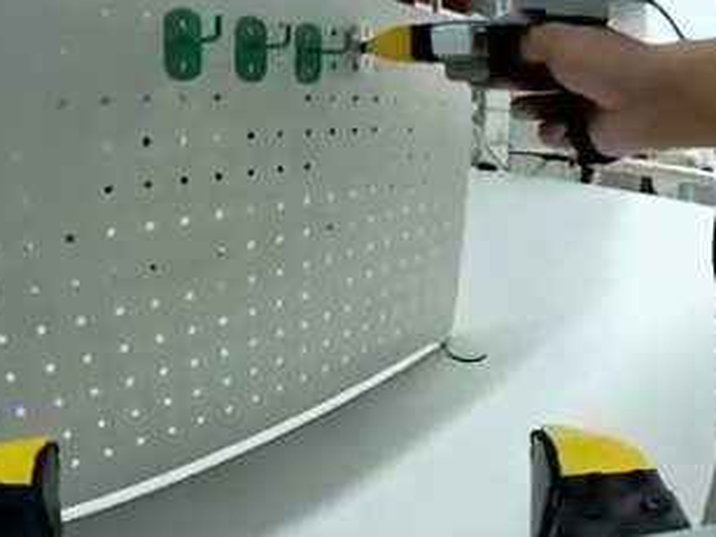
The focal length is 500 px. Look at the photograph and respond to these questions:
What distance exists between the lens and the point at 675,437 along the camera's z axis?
0.395 m

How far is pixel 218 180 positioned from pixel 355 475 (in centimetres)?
25.2

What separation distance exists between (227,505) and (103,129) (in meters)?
0.274

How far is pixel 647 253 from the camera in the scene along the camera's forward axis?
0.976m

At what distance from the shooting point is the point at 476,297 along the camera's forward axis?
743 mm

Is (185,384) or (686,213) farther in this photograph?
(686,213)

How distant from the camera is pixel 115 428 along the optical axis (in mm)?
297

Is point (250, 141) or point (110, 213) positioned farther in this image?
point (250, 141)

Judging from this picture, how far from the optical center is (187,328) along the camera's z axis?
322 mm

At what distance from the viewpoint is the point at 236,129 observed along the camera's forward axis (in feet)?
1.012

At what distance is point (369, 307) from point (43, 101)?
334 millimetres

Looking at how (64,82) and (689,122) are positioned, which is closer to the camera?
(64,82)

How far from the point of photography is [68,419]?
269 millimetres

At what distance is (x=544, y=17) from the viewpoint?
10.59 inches

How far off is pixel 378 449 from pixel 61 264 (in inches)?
11.55

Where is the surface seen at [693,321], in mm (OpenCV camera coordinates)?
(528, 96, 640)

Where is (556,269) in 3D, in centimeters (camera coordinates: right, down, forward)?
(37.3, 0.9, 87.6)
